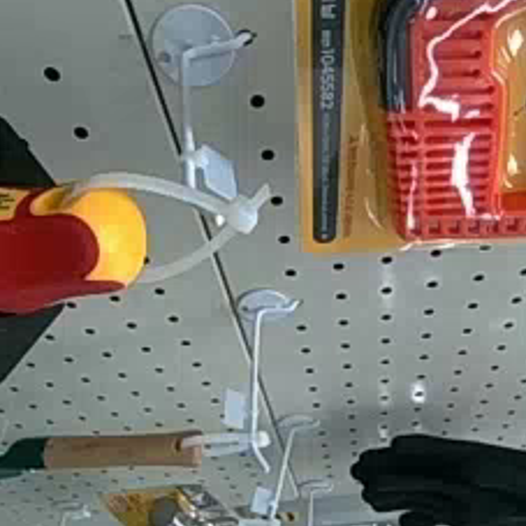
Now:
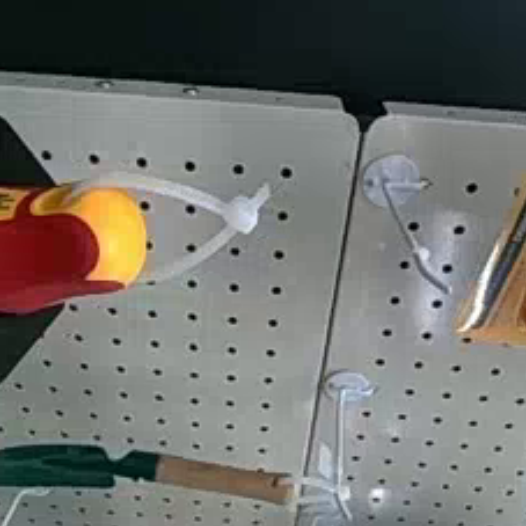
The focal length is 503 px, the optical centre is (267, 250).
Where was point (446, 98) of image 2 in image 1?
out of view
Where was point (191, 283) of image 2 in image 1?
hidden
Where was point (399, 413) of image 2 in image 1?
[339, 319]
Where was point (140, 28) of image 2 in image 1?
out of view
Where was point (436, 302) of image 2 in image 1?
hidden
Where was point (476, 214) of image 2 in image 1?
hidden
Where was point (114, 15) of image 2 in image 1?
out of view
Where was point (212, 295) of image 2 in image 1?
hidden
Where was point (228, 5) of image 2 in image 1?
out of view
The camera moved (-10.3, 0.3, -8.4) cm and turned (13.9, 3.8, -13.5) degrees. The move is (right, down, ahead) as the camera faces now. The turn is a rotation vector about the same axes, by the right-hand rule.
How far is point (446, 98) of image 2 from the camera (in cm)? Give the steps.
Match in image 1: out of view, so can't triangulate
Depth by eye ≈ 30.2 cm
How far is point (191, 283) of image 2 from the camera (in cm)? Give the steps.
Match in image 1: hidden, so can't triangulate
Depth by eye ≈ 35.3 cm
